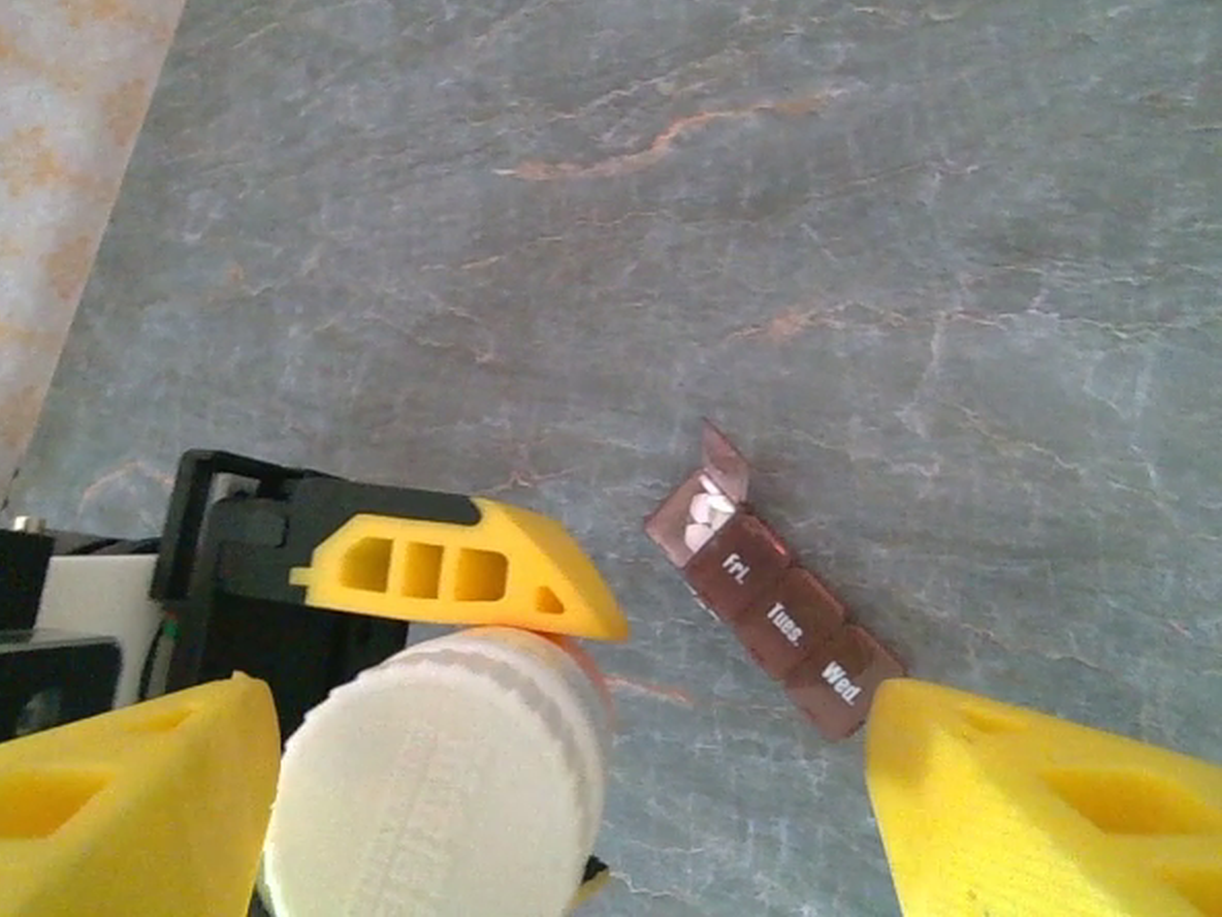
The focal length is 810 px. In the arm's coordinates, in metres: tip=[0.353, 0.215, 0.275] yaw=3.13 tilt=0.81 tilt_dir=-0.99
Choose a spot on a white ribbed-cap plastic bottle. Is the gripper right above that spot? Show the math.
White ribbed-cap plastic bottle: pixel (444, 783)
Where the gripper would land: (910, 612)
Gap right in the picture ≈ -0.018 m
Gap up in the picture ≈ -0.009 m
Picture right, in the arm's axes = (cos(yaw), sin(yaw)) = (cos(3.13), sin(3.13)) = (-1.000, 0.012)
Picture up, in the arm's axes = (-sin(yaw), cos(yaw)) = (-0.012, -1.000)
Move = gap right × picture right + gap up × picture up = -0.018 × (-1.000, 0.012) + (-0.009) × (-0.012, -1.000) = (0.018, 0.009) m
New position = tip + move = (0.353, 0.215) + (0.018, 0.009) = (0.371, 0.224) m
Distance to move = √(0.018² + 0.009²) = 0.02012 m
Lined up (within 0.02 m)? 0.02012 ≥ 0.02, so no
